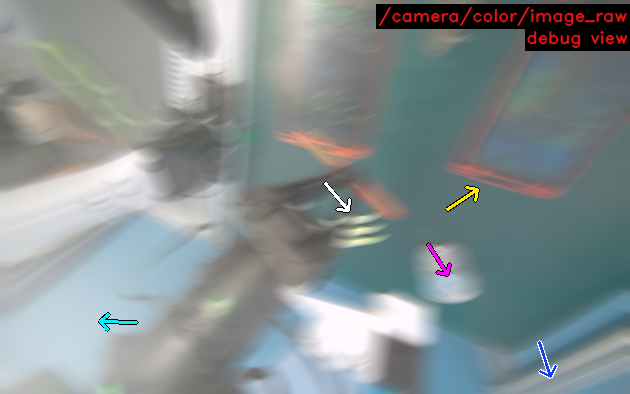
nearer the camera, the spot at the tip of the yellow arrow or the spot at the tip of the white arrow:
the spot at the tip of the white arrow
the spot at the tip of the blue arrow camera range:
394 mm
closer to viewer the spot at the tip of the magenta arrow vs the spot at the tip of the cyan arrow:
the spot at the tip of the magenta arrow
